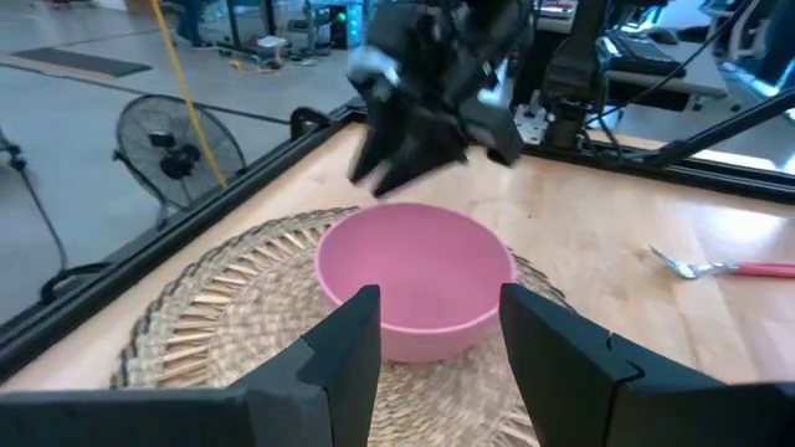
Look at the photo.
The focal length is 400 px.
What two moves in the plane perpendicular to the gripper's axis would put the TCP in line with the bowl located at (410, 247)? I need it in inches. 0.1 left and 3.5 down
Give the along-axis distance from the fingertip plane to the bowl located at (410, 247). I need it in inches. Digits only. 9.6
